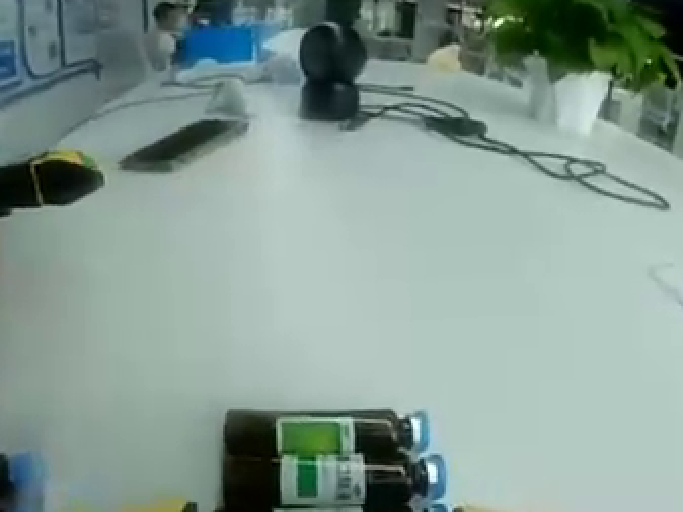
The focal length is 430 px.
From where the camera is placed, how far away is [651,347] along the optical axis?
0.20m

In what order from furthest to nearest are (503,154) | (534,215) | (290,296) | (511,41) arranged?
(511,41), (503,154), (534,215), (290,296)

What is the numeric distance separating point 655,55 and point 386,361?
73.5cm

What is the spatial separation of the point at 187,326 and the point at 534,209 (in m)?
0.30

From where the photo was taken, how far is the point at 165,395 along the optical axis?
15.8 cm

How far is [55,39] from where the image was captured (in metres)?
2.60

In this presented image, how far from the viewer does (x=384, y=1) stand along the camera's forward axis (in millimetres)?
5240

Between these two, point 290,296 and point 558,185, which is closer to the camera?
point 290,296

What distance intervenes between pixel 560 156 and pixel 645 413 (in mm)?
435

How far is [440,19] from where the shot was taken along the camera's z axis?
523.5cm

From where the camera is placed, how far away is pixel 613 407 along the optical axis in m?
0.16

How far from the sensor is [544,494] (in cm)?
12.4

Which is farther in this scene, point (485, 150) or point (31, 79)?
point (31, 79)

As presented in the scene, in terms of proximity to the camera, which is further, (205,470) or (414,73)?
(414,73)

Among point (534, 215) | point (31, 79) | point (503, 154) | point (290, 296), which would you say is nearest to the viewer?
point (290, 296)

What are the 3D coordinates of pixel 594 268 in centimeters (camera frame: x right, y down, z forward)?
(18.1, 0.4, 27.1)

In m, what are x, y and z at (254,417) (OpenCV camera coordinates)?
(-0.029, 0.053, 0.133)

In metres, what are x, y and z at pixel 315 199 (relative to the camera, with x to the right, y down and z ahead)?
(-0.020, -0.045, 0.335)

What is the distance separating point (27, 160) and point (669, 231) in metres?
0.55

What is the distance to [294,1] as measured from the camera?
5229 millimetres

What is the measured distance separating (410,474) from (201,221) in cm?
23.5

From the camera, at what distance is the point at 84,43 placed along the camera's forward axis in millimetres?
3126

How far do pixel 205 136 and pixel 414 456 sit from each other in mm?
438
